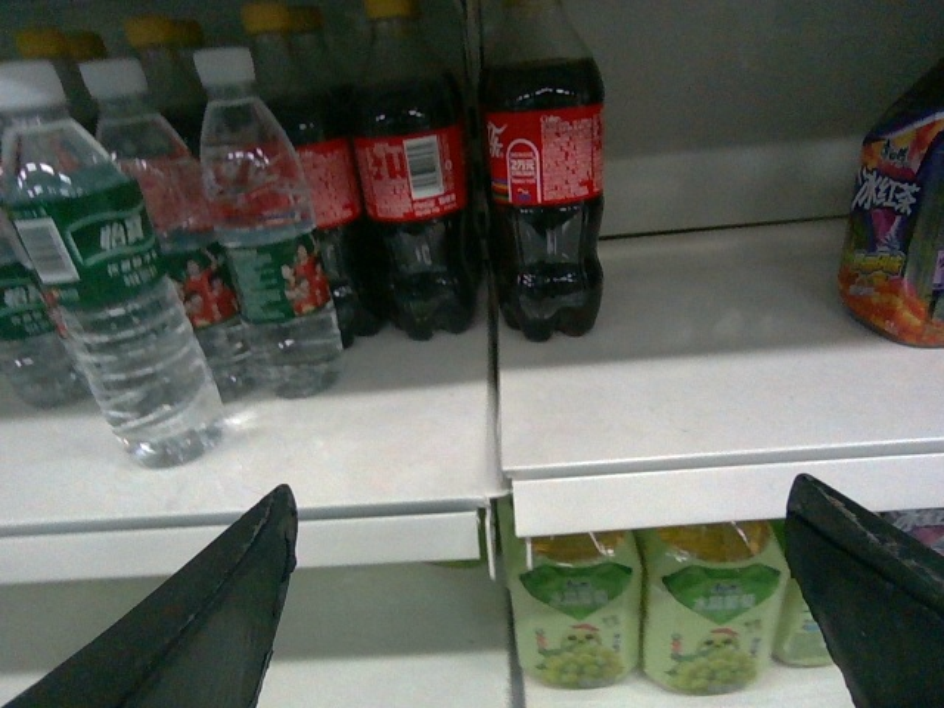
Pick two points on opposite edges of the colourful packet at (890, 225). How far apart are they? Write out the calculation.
Actual size ≈ 15.0 cm
Opposite edges: (890, 105), (890, 338)
Apparent size = 338 - 105 = 233 px
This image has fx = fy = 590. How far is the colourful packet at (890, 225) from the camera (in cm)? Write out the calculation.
Distance = focal length · actual size / apparent size = 590 · 15.0 / 233 = 38.0 cm
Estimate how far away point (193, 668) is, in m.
0.07
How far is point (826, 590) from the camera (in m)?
0.09
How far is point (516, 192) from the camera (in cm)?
39.2
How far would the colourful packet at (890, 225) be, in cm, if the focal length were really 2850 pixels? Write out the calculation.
Distance = focal length · actual size / apparent size = 2850 · 15.0 / 233 = 183.5 cm
